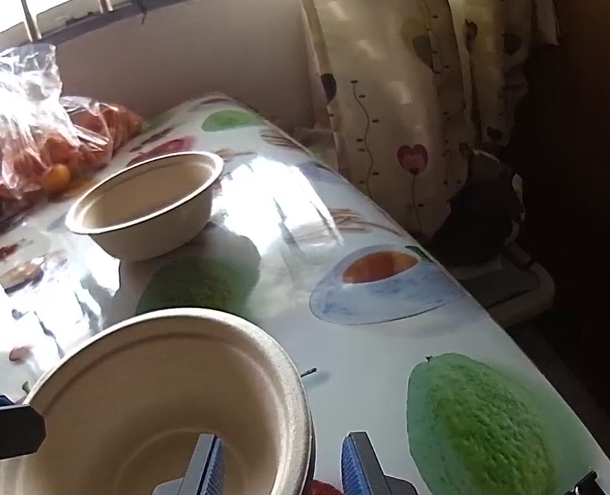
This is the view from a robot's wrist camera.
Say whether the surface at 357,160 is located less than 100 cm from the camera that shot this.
yes
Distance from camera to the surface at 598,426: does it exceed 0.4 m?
yes
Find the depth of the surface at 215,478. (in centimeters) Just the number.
9.6
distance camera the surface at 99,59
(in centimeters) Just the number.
65.2
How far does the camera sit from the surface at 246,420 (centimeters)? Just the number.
15.7
